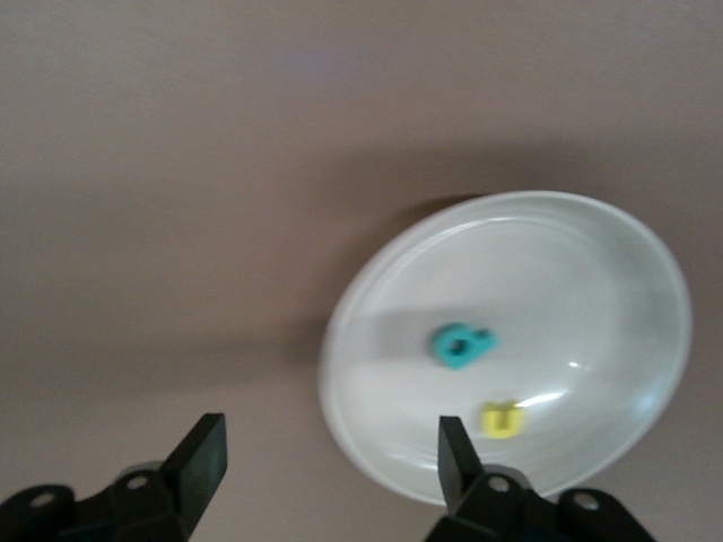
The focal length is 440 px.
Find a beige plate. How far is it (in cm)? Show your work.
Location: (588, 271)
Endpoints: (321, 362), (691, 330)
Size in pixels = sqrt((691 - 321)^2 + (362 - 330)^2) = 371 px
Actual size: about 19.9 cm
Depth = focal length * actual size / size in pixels = 440 * 19.9 / 371 = 23.6 cm
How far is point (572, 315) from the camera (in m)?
0.25
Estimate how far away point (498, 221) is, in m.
0.22
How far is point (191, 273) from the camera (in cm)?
23.1
